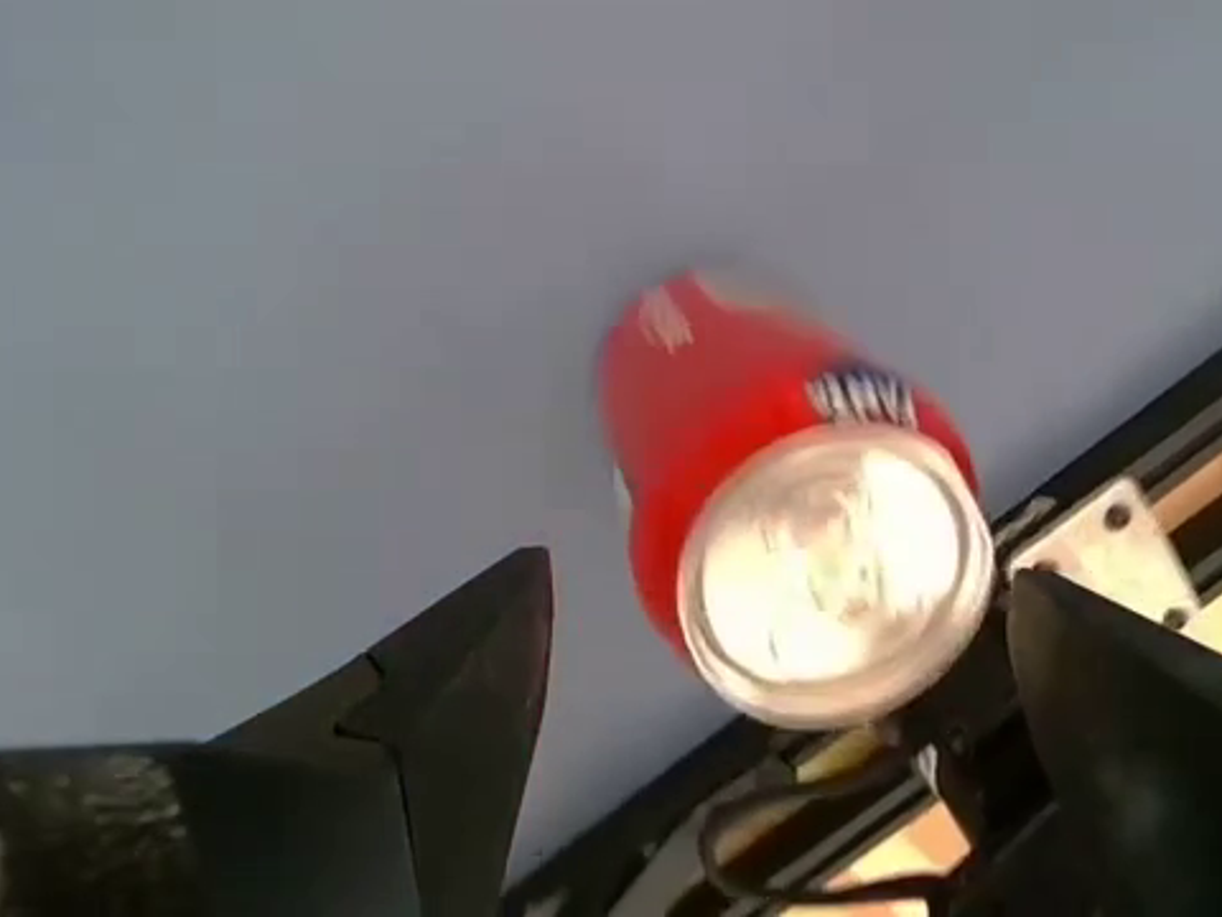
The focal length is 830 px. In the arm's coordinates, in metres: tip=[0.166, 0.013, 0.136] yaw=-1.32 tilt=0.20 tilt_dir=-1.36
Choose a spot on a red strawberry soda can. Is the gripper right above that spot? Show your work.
Red strawberry soda can: at (787, 520)
Going straight down, the gripper lands at: (772, 563)
Offset right in the image ≈ 0.002 m
Offset up in the image ≈ 0.006 m
Image right, in the arm's axes = (cos(yaw), sin(yaw)) = (cos(-1.32), sin(-1.32)) = (0.248, -0.969)
Image up, in the arm's axes = (-sin(yaw), cos(yaw)) = (0.969, 0.248)
Move = offset right * image right + offset up * image up = 0.002 * (0.248, -0.969) + 0.006 * (0.969, 0.248) = (0.006, 0.000) m
New position = tip + move = (0.166, 0.013) + (0.006, 0.000) = (0.172, 0.013) m
Length of the move = sqrt(0.006^2 + 0.000^2) = 0.006 m
Lined up (within 0.02 m)? 0.006 < 0.02, so yes
